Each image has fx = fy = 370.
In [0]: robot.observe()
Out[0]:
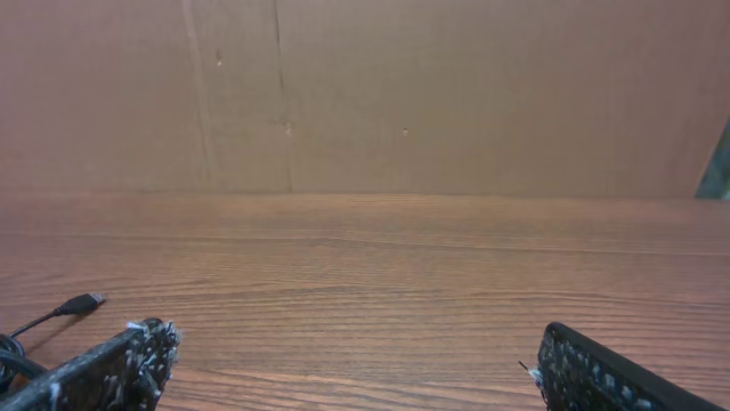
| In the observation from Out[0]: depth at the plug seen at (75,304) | 37.2 cm |
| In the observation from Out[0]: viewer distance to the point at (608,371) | 7.0 cm |
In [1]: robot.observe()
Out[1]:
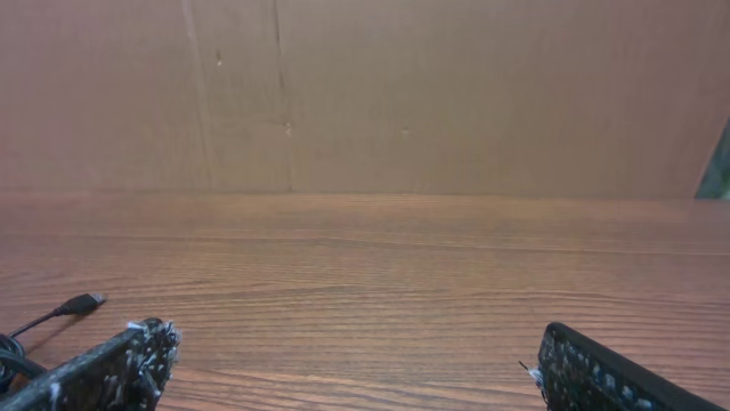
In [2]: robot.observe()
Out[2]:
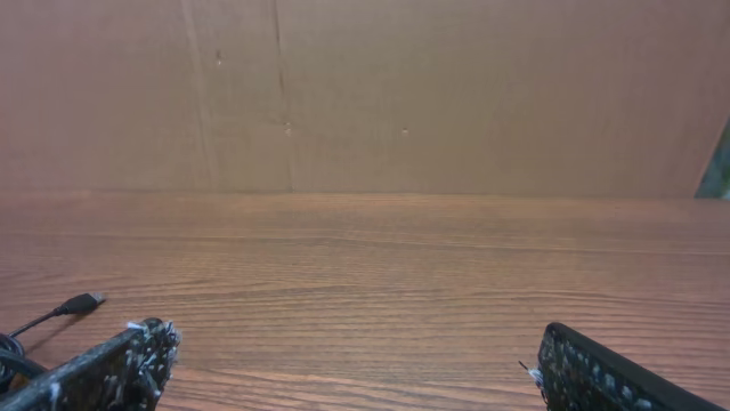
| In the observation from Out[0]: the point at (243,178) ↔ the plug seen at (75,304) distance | 32.6 cm |
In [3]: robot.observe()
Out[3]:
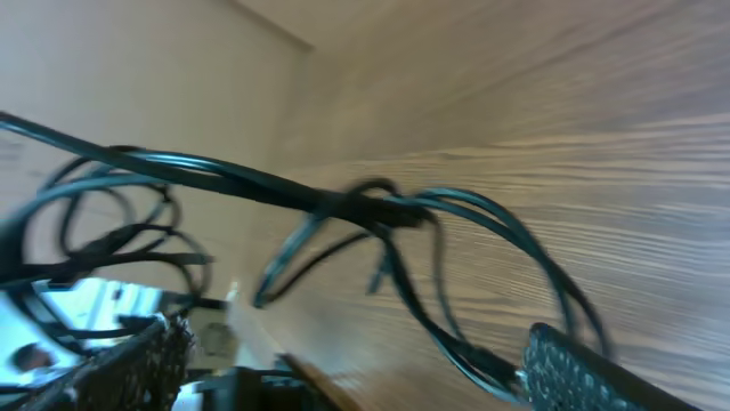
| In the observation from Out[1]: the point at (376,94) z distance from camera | 57.1 cm |
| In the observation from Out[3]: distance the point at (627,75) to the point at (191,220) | 94.2 cm |
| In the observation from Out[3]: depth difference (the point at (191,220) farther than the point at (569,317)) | 66.5 cm |
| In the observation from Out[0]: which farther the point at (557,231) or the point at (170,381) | The point at (557,231) |
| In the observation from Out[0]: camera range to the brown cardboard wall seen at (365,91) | 57.1 cm |
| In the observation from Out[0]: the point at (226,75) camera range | 58.1 cm |
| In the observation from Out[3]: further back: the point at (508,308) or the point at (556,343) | The point at (508,308) |
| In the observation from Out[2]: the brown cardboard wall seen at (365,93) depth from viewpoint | 57.2 cm |
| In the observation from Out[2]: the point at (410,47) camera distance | 53.9 cm |
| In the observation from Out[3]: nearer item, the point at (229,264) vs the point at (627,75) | The point at (627,75) |
